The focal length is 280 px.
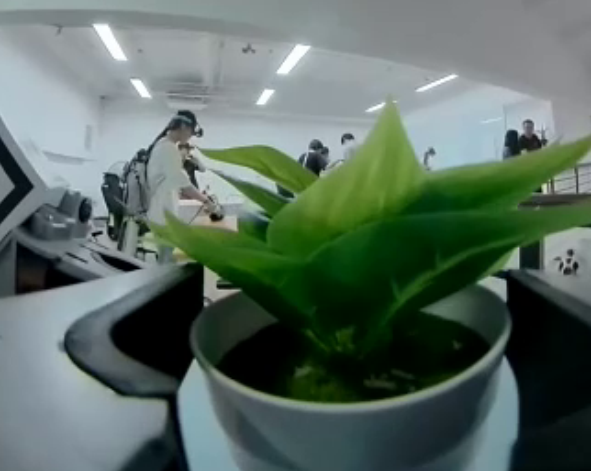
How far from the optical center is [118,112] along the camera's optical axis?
19.407 ft

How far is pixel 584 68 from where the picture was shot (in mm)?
3022

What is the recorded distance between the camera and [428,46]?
6.550 ft

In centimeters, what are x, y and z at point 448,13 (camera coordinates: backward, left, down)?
(-192.8, -156.0, -222.1)

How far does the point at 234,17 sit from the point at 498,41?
3150 mm

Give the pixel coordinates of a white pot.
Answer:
(355,413)

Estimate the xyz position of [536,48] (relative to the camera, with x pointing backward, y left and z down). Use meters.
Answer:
(-2.444, -3.558, -2.516)

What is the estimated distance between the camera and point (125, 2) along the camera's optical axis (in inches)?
50.03

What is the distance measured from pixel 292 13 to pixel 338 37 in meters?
0.416

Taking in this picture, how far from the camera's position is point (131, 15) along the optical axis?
1348 mm

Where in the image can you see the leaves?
(369, 209)

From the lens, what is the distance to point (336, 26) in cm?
171.5

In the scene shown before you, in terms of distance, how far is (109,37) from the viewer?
2.653 m

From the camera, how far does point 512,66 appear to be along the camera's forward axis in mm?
2384
